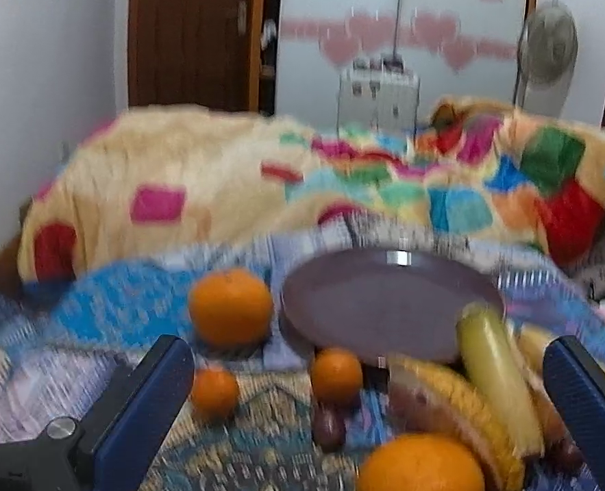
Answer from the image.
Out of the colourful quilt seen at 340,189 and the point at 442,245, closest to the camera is the point at 442,245.
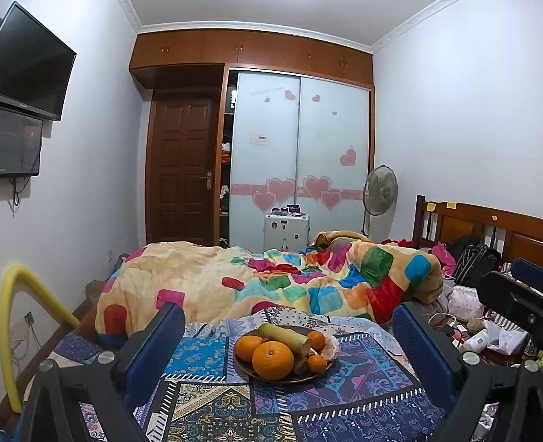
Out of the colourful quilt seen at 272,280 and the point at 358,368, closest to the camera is the point at 358,368.
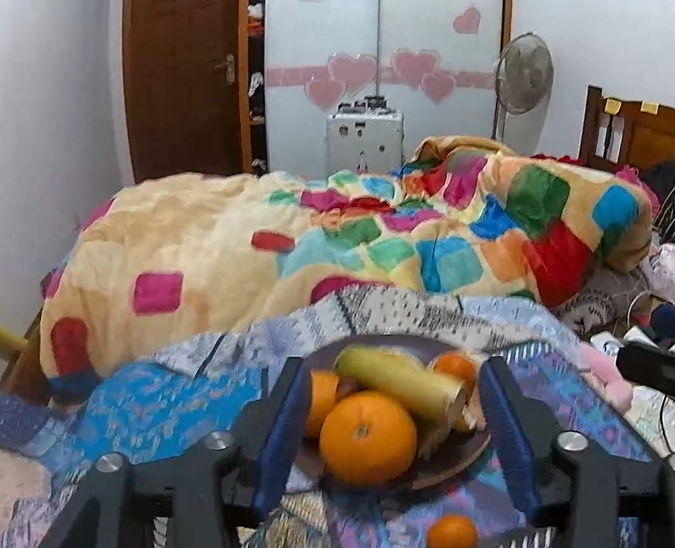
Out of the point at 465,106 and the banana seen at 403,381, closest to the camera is the banana seen at 403,381.
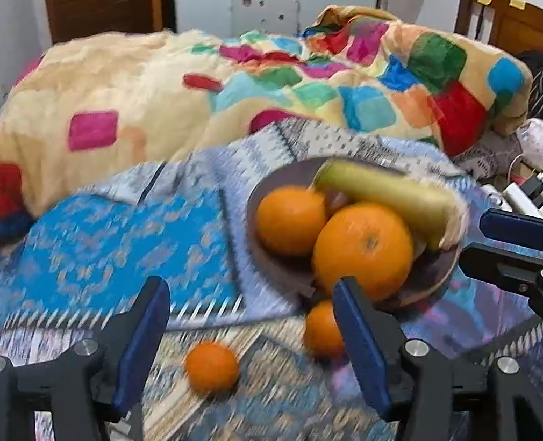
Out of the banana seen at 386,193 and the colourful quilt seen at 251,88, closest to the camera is the banana.
